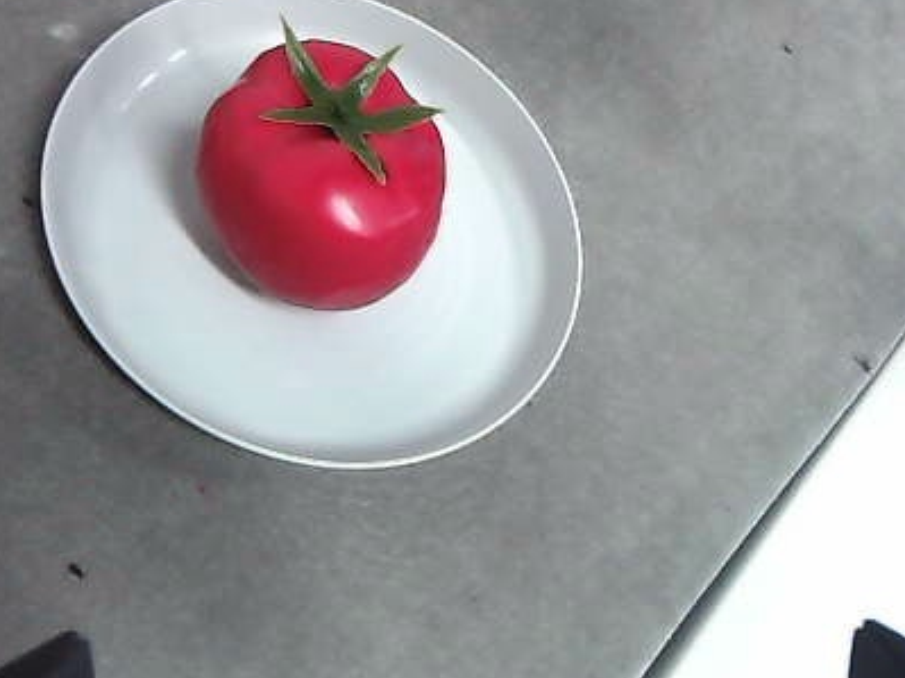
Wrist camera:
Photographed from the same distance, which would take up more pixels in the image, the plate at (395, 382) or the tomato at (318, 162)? the plate
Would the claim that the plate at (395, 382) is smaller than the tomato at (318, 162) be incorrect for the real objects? yes
